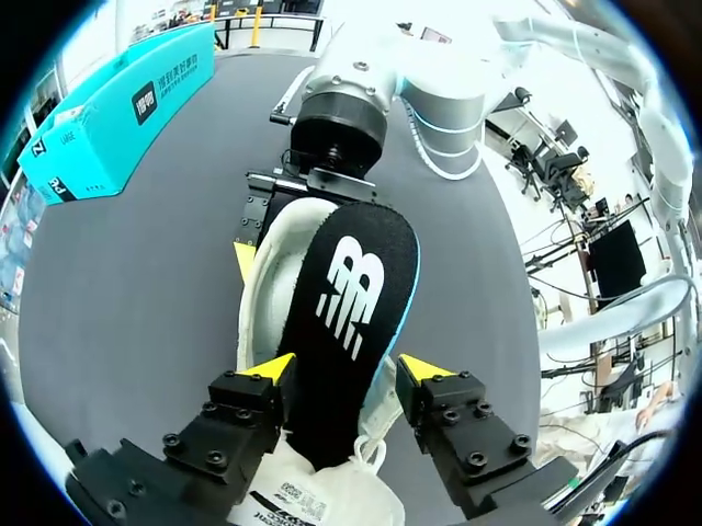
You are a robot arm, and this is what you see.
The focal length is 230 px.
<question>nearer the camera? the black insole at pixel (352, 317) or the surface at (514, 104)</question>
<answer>The black insole at pixel (352, 317).</answer>
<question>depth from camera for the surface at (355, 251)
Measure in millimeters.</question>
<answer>108mm.</answer>
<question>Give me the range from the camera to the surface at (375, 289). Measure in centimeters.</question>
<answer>10.2cm.</answer>
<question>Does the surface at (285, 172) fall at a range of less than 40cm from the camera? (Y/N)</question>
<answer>Y.</answer>
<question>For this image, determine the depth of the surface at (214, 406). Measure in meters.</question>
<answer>0.065m.</answer>
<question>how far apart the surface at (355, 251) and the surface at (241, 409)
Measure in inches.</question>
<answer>3.3in.</answer>
